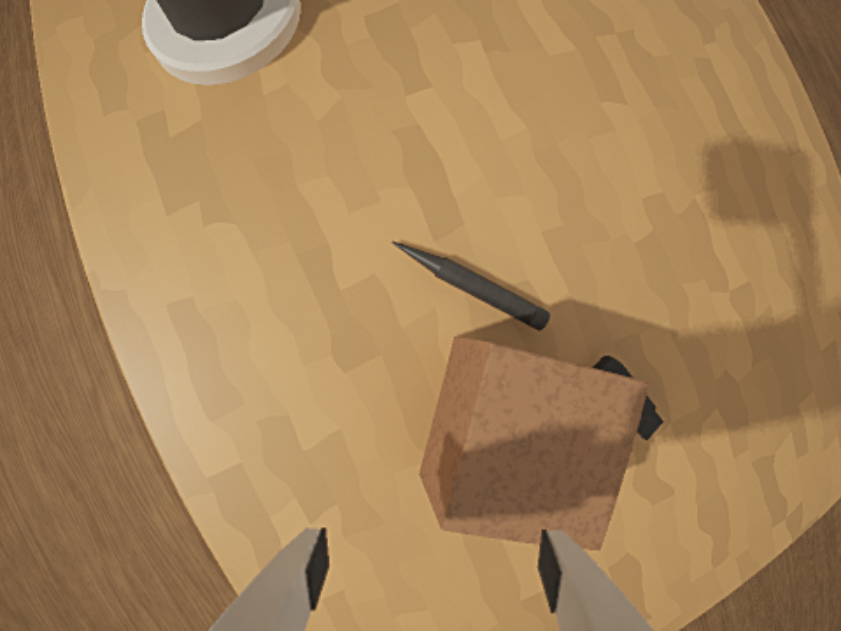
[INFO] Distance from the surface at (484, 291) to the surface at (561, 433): 8.8 cm
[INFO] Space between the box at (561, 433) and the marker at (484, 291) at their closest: 1.3 cm
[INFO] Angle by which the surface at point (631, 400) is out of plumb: 90°
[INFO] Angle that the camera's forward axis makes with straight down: 7°
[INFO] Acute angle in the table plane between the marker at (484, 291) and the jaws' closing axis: 26°
